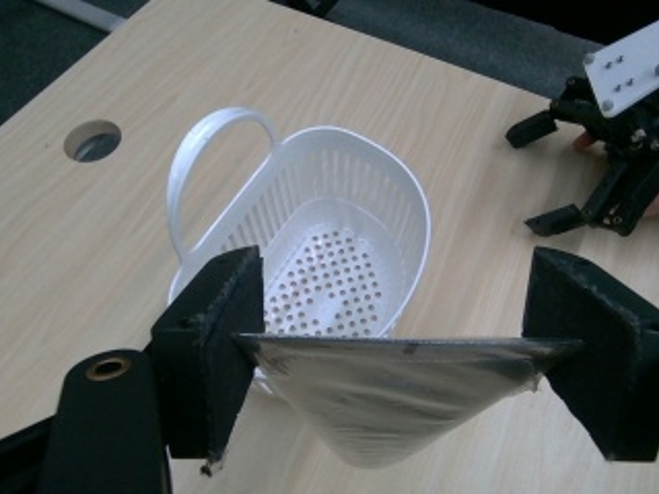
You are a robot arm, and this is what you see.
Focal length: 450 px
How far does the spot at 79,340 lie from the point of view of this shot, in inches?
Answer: 12.9 inches
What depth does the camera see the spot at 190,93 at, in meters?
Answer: 0.440 meters
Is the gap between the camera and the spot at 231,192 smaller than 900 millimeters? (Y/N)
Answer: Y
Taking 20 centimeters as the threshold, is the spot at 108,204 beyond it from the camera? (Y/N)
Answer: Y
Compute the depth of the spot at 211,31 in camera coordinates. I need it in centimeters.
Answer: 48.1 centimeters
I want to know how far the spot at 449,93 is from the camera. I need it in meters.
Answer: 0.437 meters
